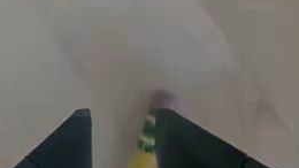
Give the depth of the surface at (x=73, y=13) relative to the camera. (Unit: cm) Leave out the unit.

11.1

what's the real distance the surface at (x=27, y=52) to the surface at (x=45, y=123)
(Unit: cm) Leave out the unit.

2.3

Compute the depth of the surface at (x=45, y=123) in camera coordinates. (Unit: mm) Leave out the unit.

114

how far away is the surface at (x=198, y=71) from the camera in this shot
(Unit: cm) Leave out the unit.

11.8

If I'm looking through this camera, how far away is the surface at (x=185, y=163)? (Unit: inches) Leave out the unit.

3.3

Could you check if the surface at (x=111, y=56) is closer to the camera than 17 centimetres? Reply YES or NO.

YES

